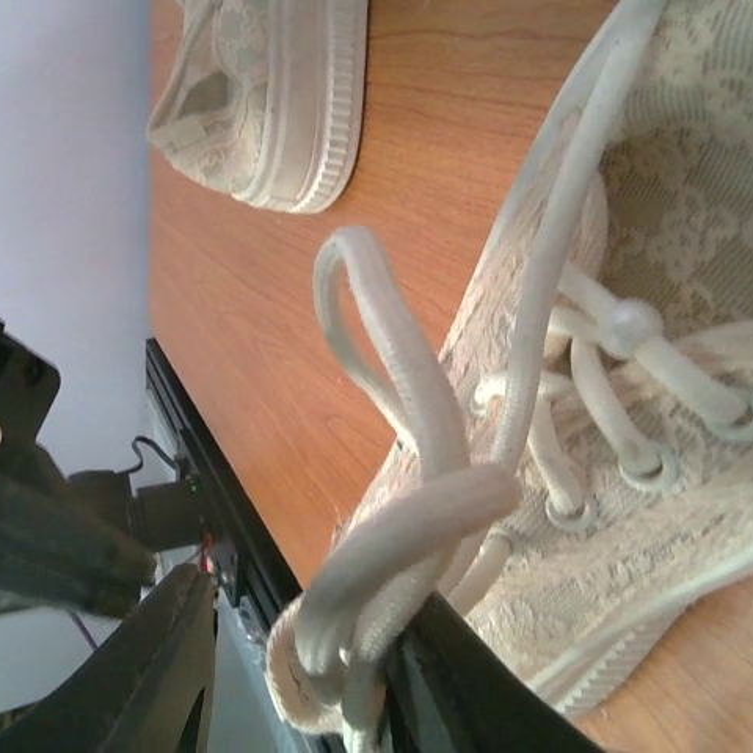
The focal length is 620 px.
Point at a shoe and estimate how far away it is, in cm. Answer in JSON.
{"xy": [256, 116], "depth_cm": 26.2}
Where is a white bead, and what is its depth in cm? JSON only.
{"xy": [632, 322], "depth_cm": 10.0}
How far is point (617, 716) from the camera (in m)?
0.179
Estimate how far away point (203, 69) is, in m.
0.283
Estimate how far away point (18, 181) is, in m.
0.676
